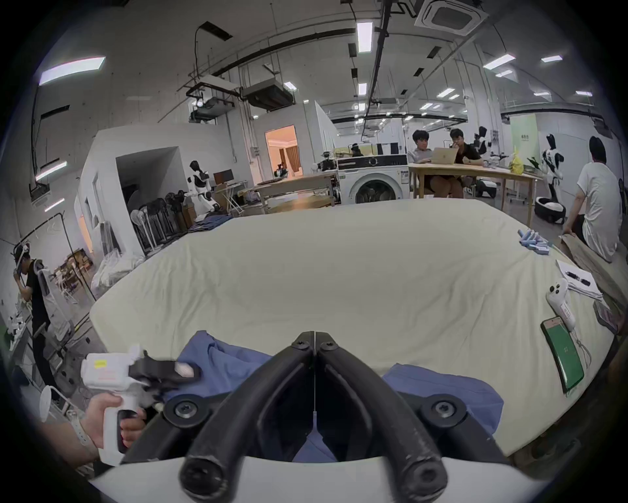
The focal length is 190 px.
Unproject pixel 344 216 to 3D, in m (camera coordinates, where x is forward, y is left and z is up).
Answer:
(0.877, -0.145, 0.168)

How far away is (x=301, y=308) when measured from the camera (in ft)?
1.18

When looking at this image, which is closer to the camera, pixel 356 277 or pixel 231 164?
pixel 356 277

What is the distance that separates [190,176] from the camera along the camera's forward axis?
306.7 centimetres

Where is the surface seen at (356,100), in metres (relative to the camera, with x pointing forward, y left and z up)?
(5.762, -1.719, 6.073)

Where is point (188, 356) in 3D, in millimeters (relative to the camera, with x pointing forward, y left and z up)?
(243, 220, -184)

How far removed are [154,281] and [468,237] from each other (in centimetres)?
116.6

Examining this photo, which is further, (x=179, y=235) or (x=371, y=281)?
(x=179, y=235)

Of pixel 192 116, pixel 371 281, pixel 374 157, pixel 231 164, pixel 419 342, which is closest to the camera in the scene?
pixel 419 342

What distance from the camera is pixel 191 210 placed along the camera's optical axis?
4228 mm

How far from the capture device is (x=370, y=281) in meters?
0.40

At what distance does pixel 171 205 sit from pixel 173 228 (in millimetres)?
691

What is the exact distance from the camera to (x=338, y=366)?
0.07 metres

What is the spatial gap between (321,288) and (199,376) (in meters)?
0.30

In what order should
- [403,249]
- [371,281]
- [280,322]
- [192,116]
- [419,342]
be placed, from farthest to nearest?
[192,116], [403,249], [371,281], [280,322], [419,342]

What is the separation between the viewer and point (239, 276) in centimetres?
50.8

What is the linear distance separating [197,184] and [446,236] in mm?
4157

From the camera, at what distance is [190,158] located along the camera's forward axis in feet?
13.12

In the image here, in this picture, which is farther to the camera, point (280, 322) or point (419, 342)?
point (280, 322)

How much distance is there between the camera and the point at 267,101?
166.55 inches

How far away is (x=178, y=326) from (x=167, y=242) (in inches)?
181.98

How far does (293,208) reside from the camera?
1.87 m

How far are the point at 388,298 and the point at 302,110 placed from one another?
6.72 meters
